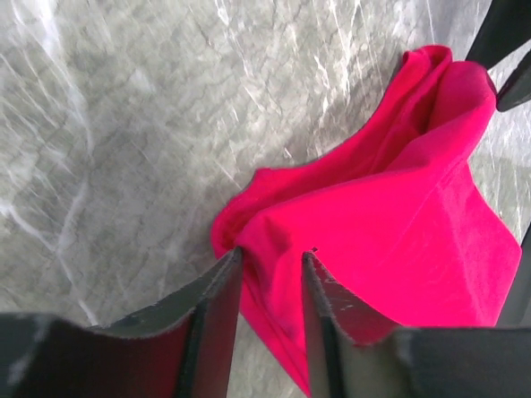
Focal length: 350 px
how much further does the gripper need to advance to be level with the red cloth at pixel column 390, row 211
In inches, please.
approximately 1.3 inches
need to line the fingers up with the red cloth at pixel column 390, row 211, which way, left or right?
right
